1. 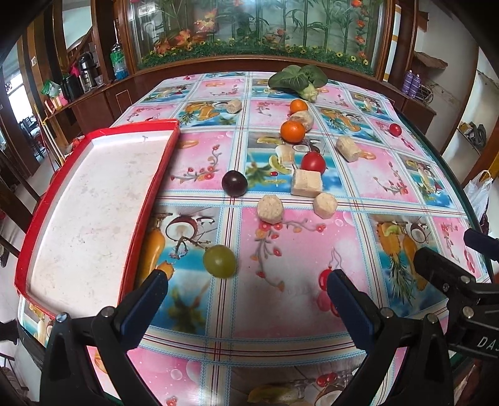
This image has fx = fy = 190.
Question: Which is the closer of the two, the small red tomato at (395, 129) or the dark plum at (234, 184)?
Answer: dark plum

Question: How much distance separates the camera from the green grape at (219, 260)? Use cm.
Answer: 13.9

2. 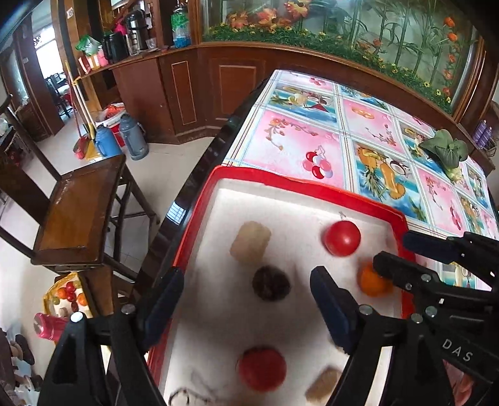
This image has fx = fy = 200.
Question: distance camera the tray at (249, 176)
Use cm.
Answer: 16.5

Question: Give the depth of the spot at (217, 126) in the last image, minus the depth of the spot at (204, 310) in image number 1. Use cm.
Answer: 122.6

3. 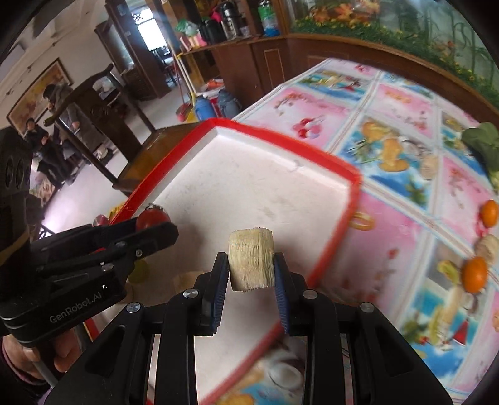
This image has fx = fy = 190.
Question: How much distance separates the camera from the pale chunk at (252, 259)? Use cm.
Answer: 10.6

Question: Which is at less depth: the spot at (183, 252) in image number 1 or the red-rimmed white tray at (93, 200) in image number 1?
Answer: spot at (183, 252) in image number 1

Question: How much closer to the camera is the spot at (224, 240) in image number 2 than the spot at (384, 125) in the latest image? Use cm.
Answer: 5.1

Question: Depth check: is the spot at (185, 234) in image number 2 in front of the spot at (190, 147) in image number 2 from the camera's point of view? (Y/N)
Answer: Y

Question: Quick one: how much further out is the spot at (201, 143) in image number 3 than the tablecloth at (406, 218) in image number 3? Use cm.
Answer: 9.7

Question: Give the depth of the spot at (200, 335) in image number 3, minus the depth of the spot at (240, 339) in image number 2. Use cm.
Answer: -5.0

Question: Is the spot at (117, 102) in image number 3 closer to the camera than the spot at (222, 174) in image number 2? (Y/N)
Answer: N

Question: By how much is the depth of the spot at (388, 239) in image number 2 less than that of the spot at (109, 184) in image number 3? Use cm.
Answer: 154.6

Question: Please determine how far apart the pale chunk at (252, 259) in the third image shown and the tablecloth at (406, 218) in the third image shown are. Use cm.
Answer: 15.6

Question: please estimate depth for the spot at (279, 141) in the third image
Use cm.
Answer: 19.0

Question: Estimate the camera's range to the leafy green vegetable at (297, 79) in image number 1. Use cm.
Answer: 34.4

